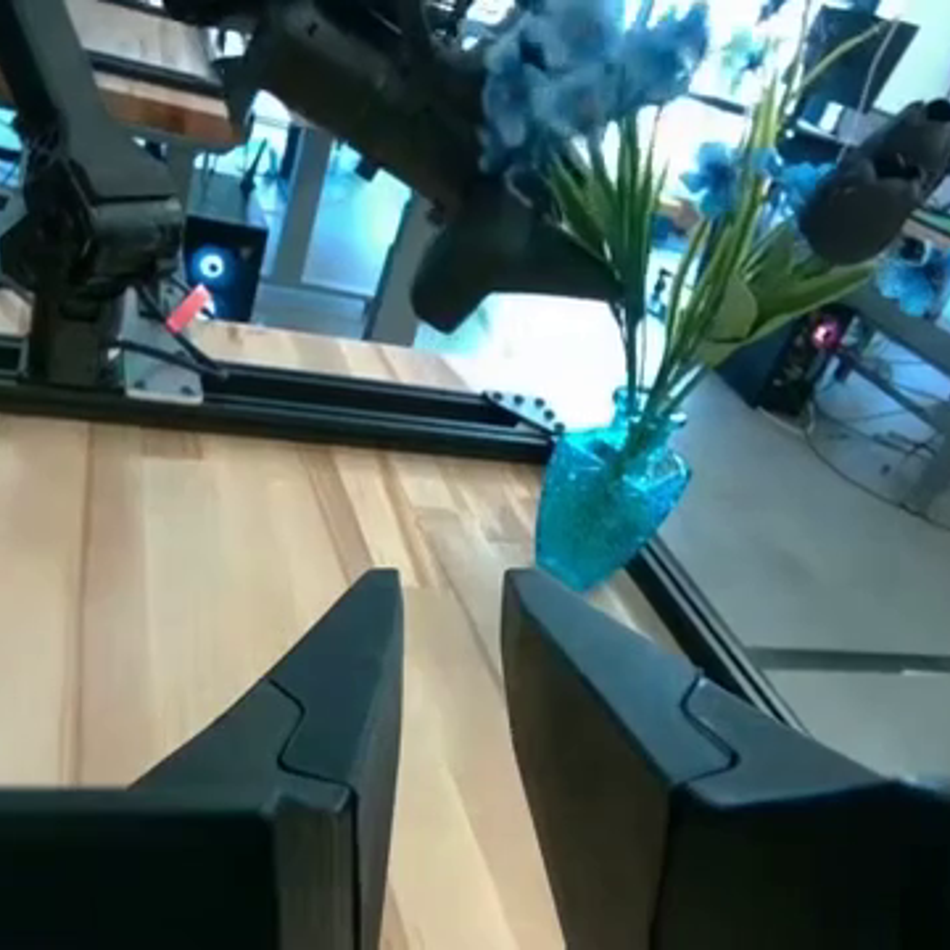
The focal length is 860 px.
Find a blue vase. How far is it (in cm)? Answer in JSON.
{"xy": [608, 497], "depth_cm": 50.2}
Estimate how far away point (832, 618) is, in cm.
223.6
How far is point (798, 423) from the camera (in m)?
3.407
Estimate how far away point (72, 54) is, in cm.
50.1
